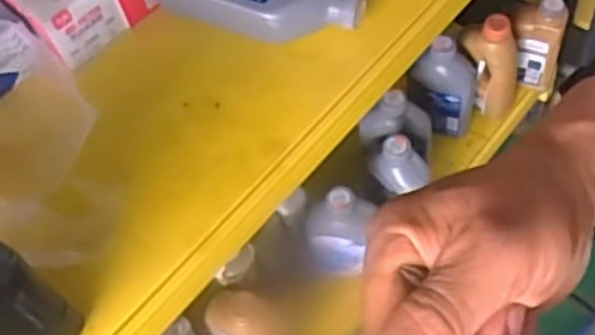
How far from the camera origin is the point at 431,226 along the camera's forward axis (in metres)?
0.293

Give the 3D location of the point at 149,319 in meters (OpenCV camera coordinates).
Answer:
(-0.131, 0.134, 0.721)

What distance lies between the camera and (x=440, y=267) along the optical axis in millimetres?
285

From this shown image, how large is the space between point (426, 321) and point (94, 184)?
53.1cm

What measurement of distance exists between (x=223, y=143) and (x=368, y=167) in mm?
465

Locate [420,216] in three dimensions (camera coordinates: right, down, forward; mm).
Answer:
(47, 18, 297)

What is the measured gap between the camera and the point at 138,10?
2.779 feet

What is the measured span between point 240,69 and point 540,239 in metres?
0.578

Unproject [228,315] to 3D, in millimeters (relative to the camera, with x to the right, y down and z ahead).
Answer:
(-87, 187, 1033)

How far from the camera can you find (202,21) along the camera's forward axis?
2.806ft

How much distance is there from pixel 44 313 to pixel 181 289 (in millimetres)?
128

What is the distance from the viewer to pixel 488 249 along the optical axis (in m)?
0.275

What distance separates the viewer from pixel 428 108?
127.2cm

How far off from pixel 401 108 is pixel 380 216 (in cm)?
88.3

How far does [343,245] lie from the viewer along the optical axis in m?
1.132

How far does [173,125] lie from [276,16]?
153 mm

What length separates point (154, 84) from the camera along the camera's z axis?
2.660 ft

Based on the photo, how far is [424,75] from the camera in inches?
47.28
